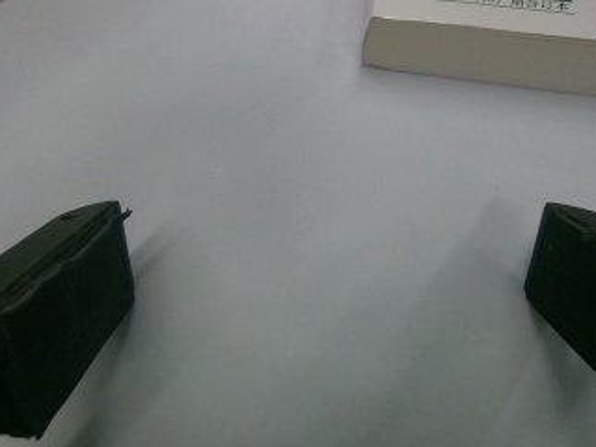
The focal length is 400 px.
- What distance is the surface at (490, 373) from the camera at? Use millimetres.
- 87 mm
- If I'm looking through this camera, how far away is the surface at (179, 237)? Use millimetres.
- 99 mm
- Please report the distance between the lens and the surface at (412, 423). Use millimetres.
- 83 mm
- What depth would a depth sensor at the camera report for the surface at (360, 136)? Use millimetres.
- 110 mm
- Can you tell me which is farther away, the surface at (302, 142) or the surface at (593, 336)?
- the surface at (302, 142)
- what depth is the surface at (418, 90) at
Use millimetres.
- 116 mm
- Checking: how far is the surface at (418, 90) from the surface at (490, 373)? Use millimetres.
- 77 mm
